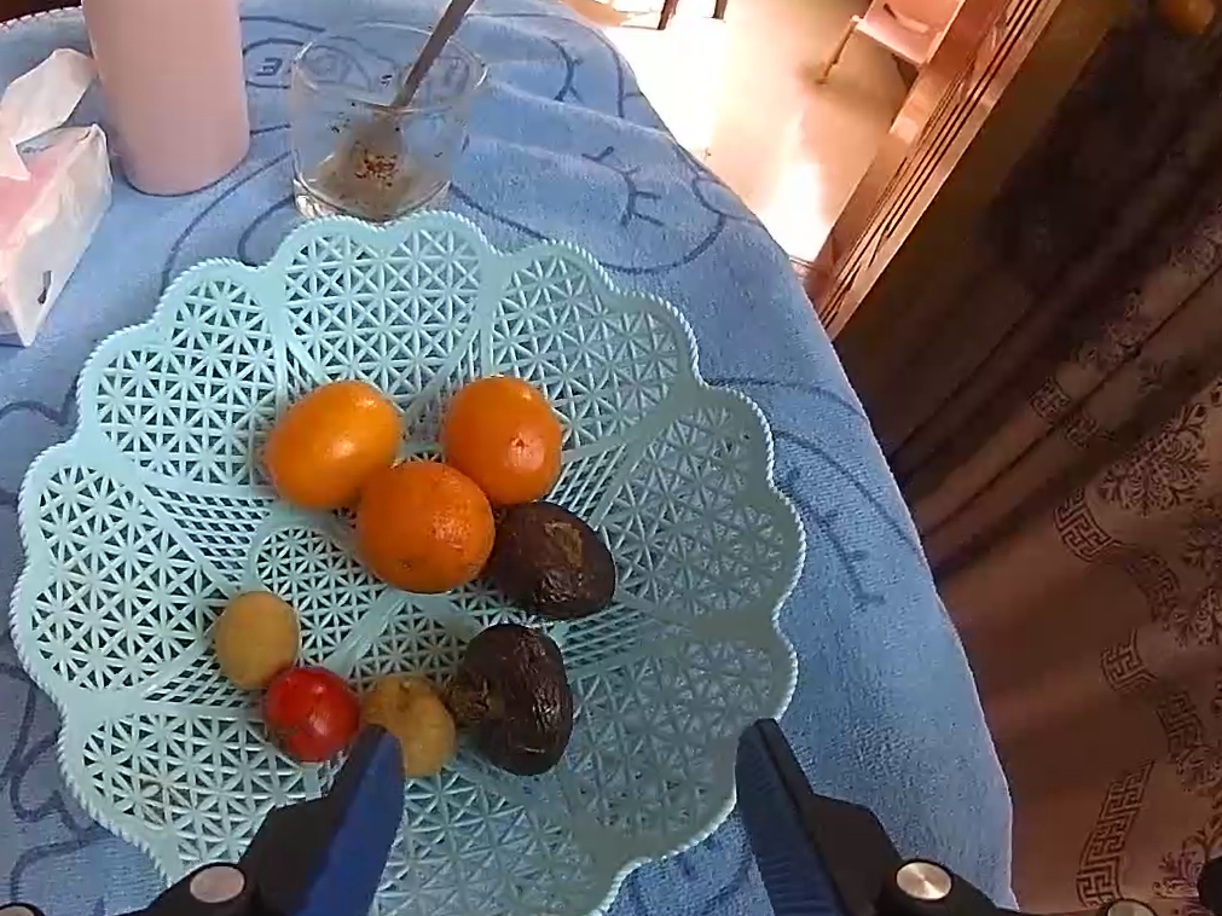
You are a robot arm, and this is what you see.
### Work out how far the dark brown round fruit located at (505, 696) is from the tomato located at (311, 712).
Approximately 53 millimeters.

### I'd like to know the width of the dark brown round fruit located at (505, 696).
Approximately 35 millimeters.

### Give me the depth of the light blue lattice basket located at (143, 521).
Approximately 198 millimeters.

